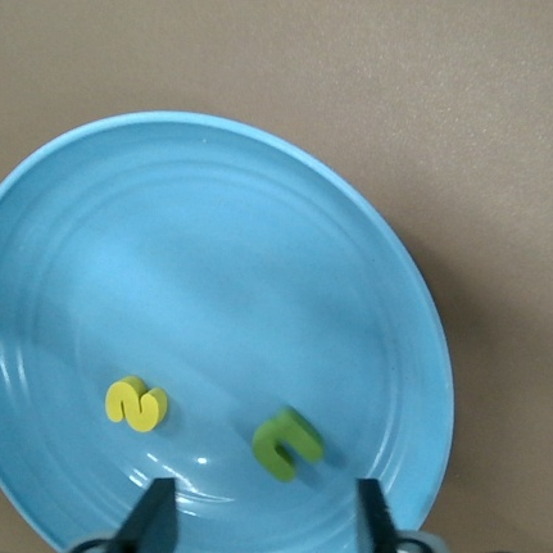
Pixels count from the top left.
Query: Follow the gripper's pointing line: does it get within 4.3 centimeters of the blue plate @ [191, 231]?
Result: No.
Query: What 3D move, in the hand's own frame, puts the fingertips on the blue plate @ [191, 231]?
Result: Left: 2.9 centimeters / up: 9.1 centimeters / forward: 2.9 centimeters.
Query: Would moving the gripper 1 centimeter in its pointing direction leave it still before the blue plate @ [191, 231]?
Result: Yes.
